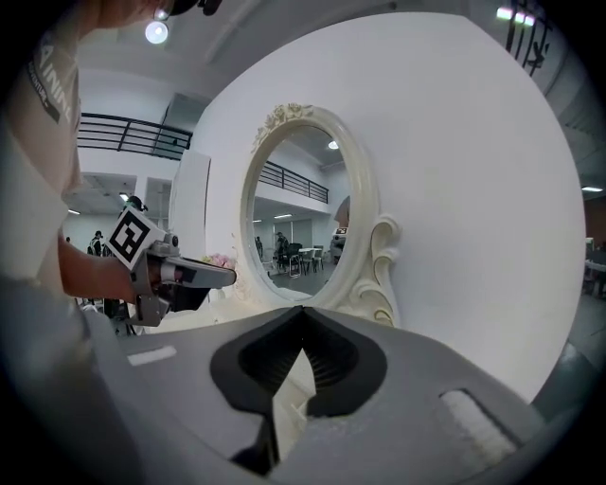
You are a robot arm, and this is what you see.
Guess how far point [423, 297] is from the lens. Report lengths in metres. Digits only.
0.209

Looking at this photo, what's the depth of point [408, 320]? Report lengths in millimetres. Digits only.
221

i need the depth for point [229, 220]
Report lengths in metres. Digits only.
0.697

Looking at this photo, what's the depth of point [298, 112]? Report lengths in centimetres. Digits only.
34.1

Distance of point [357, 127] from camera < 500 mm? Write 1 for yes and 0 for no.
1

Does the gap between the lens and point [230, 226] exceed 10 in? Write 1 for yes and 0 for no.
1

